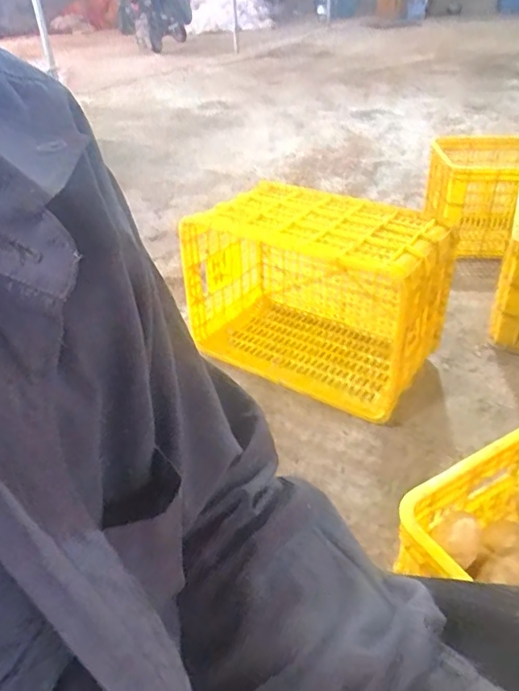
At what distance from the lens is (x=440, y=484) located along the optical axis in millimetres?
638

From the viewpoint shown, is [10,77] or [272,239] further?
[272,239]

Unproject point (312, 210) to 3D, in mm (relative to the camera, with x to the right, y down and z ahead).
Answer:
(116, -298, 1200)

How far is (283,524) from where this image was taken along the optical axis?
1.152 feet

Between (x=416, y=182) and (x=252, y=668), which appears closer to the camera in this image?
(x=252, y=668)

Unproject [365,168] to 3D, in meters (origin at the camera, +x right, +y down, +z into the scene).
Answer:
(0.528, -0.881, 2.708)

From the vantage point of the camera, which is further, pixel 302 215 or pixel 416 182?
pixel 416 182

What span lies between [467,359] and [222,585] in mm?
1167

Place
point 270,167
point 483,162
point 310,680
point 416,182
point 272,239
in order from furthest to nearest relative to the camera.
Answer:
point 270,167 > point 416,182 > point 483,162 > point 272,239 > point 310,680

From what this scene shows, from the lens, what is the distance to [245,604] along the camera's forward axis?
1.021ft

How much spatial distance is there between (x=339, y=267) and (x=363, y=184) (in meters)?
1.442

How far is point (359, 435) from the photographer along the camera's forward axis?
44.60 inches

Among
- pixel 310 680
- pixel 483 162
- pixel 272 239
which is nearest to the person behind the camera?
pixel 310 680

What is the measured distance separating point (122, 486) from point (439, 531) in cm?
47.7

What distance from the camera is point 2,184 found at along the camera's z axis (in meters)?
0.174

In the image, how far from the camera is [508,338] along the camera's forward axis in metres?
1.341

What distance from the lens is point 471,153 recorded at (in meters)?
1.910

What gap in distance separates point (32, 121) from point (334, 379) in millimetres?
1075

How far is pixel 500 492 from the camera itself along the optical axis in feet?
2.420

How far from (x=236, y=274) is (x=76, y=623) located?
1.193m

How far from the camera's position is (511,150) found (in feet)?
5.911

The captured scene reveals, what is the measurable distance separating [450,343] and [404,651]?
123.8cm

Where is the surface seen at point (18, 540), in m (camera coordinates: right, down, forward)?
(-0.080, 0.065, 0.180)
